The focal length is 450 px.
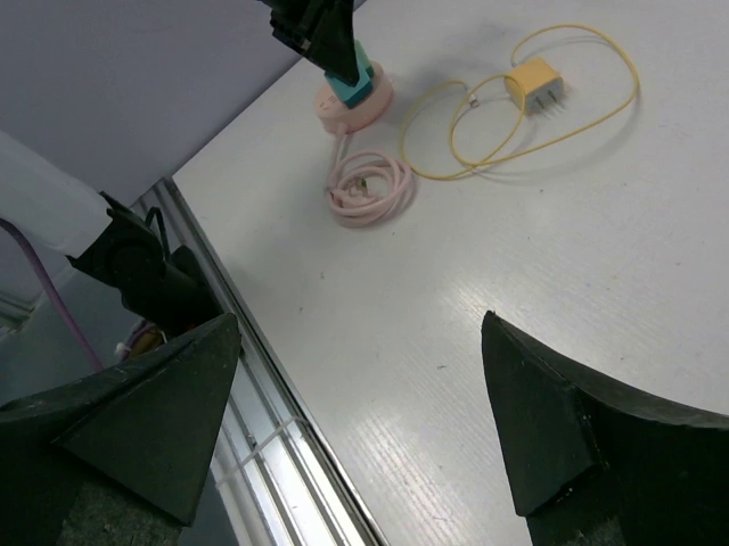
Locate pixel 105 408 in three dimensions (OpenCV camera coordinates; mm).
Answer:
(-46, 24, 77)

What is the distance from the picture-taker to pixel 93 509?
0.243 feet

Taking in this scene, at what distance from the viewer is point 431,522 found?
0.301m

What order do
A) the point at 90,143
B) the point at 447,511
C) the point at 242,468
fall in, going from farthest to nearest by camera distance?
the point at 90,143
the point at 242,468
the point at 447,511

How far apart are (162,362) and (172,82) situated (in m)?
0.671

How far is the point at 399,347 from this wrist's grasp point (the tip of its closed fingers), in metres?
0.236

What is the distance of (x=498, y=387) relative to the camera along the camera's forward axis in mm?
126

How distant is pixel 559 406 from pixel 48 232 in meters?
0.422

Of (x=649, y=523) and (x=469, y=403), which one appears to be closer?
(x=649, y=523)

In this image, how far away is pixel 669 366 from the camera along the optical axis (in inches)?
11.25

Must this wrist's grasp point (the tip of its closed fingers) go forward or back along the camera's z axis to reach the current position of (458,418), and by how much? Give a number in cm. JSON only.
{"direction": "forward", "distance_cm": 17.9}

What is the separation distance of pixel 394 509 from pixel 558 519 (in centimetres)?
26.0

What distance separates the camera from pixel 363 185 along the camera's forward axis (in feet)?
1.628

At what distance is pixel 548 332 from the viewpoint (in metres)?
0.330

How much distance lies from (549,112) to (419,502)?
14.54 inches

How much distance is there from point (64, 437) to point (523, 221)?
14.67 inches

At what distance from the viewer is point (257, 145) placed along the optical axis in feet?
2.106

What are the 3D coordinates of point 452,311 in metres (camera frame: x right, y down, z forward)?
(0.066, 0.034, 0.374)

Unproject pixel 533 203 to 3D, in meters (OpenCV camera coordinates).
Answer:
(0.141, -0.059, 0.392)

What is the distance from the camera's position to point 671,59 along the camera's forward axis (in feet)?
1.327

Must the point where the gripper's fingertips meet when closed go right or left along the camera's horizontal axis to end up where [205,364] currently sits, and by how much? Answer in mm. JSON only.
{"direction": "left", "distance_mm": 40}

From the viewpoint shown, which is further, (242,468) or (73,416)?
(242,468)

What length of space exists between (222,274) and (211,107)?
320 mm

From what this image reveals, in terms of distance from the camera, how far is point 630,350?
11.81 inches

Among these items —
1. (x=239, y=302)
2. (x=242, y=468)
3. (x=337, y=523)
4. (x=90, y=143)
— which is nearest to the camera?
(x=337, y=523)

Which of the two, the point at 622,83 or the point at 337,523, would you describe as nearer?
the point at 337,523

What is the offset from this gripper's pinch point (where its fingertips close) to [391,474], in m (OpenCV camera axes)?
(0.019, 0.132, 0.179)
